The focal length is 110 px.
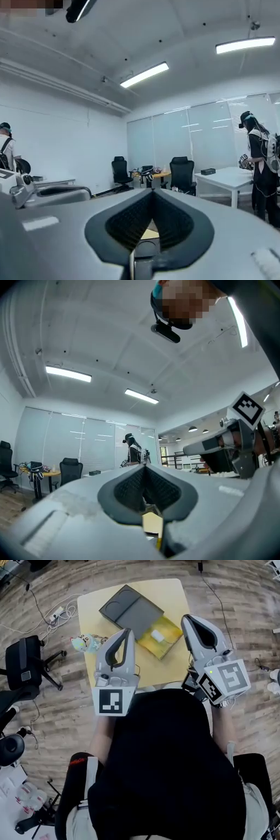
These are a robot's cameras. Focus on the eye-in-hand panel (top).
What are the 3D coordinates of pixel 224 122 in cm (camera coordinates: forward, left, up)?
(190.4, -186.8, 37.7)

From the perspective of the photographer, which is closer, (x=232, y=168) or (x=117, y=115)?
(x=232, y=168)

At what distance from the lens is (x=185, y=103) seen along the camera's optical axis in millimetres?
2491

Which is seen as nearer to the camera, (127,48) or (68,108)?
(127,48)

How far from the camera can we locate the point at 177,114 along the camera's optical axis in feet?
8.596

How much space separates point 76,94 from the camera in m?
2.252

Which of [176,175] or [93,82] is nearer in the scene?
[176,175]

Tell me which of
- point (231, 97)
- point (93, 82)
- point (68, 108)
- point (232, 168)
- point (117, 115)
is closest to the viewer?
point (232, 168)

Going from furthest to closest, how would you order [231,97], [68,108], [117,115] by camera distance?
[117,115]
[68,108]
[231,97]

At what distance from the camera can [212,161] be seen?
2035 millimetres

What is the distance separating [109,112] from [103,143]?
1.049 meters

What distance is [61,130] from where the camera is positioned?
228.4cm

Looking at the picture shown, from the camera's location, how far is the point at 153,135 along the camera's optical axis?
3.023 m

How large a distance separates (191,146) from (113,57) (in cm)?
298.5

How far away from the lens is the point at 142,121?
10.901ft

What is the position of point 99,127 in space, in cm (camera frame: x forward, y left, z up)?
(314.2, 121.0, 38.7)

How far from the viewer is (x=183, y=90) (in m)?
2.529

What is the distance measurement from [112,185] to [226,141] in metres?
3.376

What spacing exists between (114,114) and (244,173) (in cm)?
375.1

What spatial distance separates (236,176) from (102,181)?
3163 mm

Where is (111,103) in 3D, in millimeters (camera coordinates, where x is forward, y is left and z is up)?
(2880, 819, 1015)

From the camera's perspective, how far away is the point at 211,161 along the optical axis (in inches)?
80.53

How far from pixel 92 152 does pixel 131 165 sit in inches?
51.44
